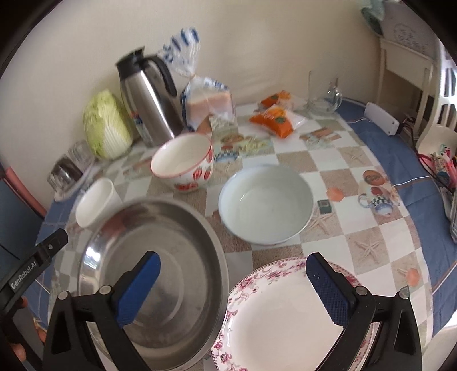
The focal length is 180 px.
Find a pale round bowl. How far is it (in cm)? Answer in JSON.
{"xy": [265, 202], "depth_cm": 23.4}
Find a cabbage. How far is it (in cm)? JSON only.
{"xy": [108, 125], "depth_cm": 35.2}
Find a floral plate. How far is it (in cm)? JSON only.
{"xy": [278, 325], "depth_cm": 15.7}
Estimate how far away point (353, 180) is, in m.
0.251
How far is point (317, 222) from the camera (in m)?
0.225
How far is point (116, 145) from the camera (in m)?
0.404
